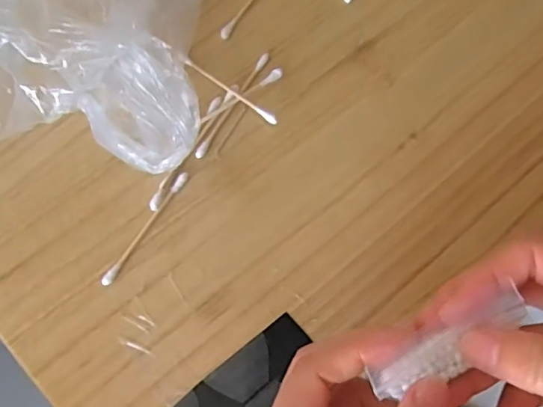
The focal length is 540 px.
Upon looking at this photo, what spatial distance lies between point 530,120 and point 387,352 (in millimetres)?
174

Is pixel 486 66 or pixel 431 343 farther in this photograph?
pixel 486 66

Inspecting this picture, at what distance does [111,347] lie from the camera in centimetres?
28.0

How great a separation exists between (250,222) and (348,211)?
0.054 metres

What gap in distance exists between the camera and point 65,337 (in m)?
0.281

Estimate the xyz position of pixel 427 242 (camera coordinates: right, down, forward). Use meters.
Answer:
(0.084, 0.021, 0.290)

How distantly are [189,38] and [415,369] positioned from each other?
212 millimetres

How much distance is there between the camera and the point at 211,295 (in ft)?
0.940

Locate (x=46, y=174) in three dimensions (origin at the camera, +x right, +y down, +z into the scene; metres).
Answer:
(-0.125, -0.016, 0.298)

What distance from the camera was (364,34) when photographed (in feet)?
1.027

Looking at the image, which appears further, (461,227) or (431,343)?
(461,227)

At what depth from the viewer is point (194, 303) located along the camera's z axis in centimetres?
28.5

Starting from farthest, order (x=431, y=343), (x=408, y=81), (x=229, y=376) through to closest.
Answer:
(x=408, y=81), (x=229, y=376), (x=431, y=343)

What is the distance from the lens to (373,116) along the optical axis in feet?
0.998

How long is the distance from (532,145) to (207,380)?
0.721ft

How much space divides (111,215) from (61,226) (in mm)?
27

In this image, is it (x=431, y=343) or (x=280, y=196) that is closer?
(x=431, y=343)

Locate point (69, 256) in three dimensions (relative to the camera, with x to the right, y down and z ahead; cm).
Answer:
(-10.9, 2.9, 29.0)

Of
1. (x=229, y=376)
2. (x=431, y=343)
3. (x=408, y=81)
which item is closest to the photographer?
(x=431, y=343)

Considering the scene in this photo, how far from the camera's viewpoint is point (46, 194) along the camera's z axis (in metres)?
0.296

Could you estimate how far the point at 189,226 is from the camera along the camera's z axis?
293 millimetres

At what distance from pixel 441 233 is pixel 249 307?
0.111 metres

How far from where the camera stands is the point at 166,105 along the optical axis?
0.207 metres
